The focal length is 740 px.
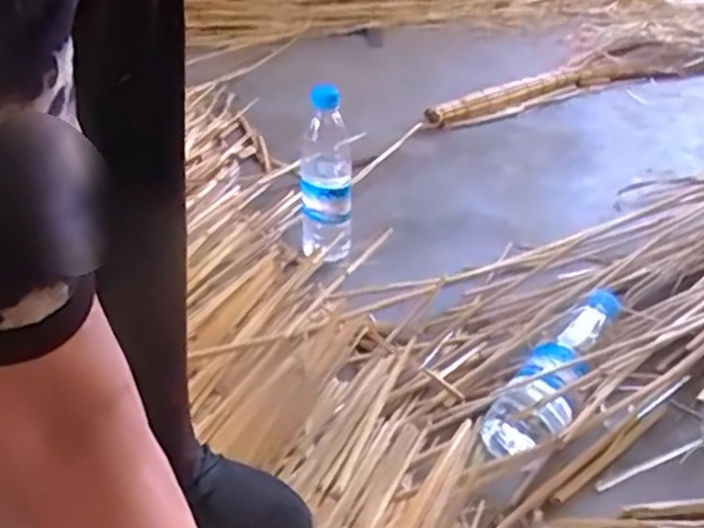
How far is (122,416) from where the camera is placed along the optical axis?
30.1cm

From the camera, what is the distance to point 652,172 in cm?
120.4

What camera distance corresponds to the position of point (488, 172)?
1209 mm

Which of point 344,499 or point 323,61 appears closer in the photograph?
point 344,499

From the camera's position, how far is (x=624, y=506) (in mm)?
616

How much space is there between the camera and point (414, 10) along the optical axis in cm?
203.9

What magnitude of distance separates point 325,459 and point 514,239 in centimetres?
50.7

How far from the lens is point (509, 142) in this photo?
4.296ft

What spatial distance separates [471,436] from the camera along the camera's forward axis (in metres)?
0.627

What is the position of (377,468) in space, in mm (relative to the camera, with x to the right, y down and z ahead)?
(21, 173, 621)

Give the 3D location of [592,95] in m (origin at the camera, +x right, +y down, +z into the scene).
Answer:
(0.508, -0.357, 1.555)

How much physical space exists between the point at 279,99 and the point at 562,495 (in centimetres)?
144.8

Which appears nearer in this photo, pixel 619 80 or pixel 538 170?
pixel 538 170

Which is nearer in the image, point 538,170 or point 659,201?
point 659,201

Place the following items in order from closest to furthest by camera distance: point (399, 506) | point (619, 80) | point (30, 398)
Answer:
point (30, 398), point (399, 506), point (619, 80)

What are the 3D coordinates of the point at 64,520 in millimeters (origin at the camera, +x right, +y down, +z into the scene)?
(-113, 100, 288)

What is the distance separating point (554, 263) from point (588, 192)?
0.239 metres

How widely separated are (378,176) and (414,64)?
77.3cm

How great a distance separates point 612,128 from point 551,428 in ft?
3.014

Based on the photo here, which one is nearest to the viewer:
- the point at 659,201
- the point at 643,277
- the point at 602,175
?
the point at 643,277

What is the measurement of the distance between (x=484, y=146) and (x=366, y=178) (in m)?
0.247

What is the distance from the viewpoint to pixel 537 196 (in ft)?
3.768

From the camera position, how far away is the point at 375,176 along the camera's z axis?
1165 mm
